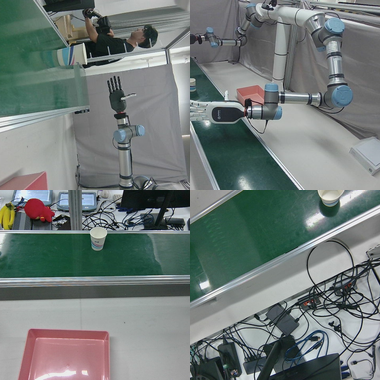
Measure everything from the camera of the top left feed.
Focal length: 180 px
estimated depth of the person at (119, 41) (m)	1.79
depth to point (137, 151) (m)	1.60
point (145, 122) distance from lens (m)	1.60
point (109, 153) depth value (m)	1.62
